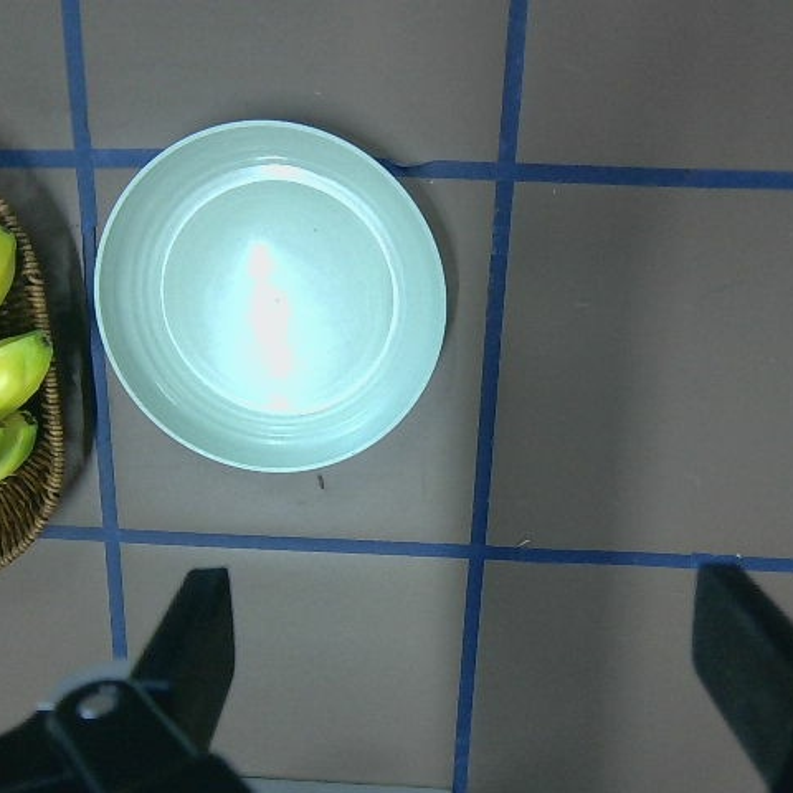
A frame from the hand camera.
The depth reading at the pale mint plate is 17.6 inches.
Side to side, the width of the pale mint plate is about 7.7 inches.
